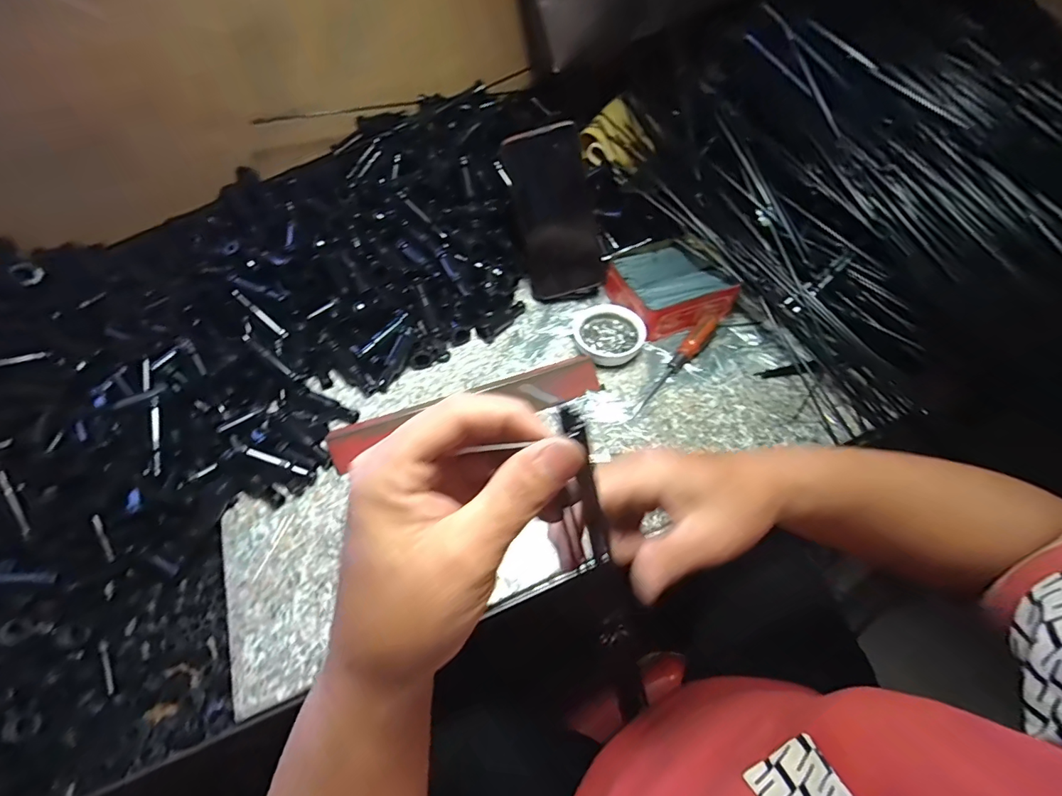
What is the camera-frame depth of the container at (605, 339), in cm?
51.0
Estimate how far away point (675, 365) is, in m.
0.48
